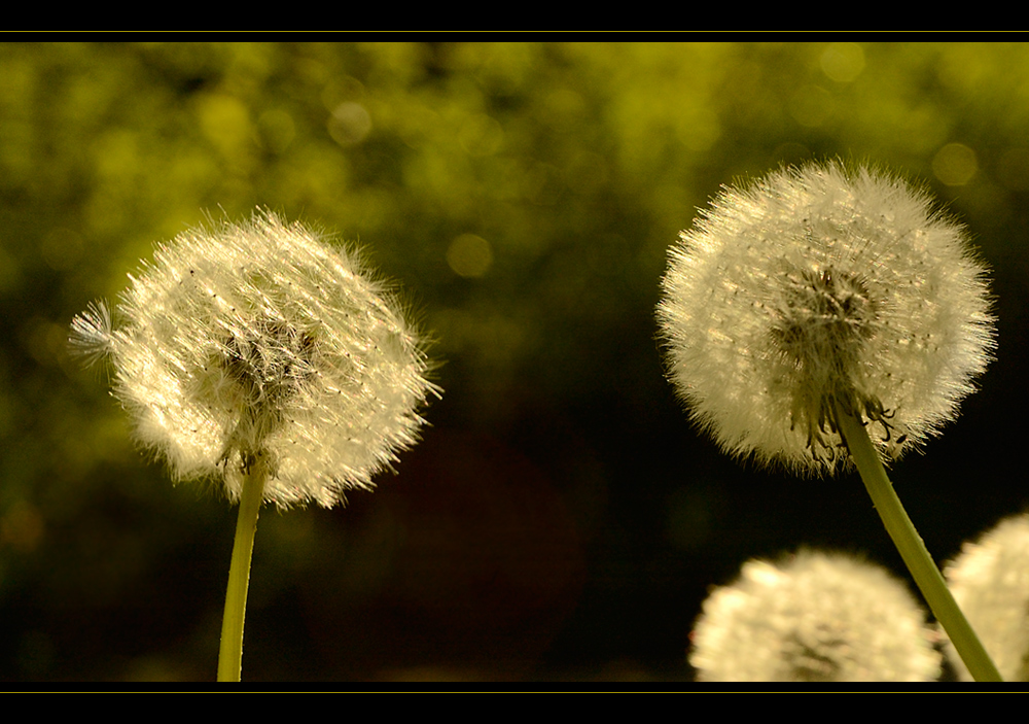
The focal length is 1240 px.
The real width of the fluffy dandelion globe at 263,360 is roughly 4.0 cm.
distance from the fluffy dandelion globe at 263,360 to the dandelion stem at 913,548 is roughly 9.3 cm
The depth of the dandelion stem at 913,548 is 15.0 cm.
